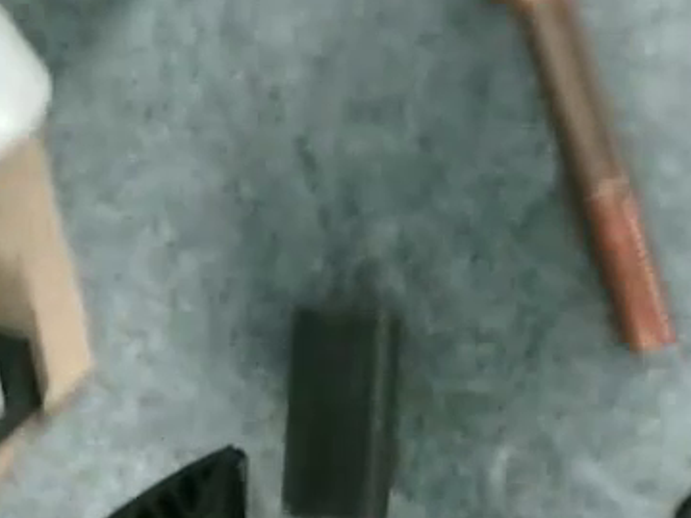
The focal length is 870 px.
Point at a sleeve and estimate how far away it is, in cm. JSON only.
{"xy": [343, 413], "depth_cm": 13.6}
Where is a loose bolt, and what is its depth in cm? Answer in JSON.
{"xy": [580, 139], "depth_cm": 14.4}
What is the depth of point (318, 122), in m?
0.148
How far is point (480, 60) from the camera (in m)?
0.150
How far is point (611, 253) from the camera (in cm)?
14.5
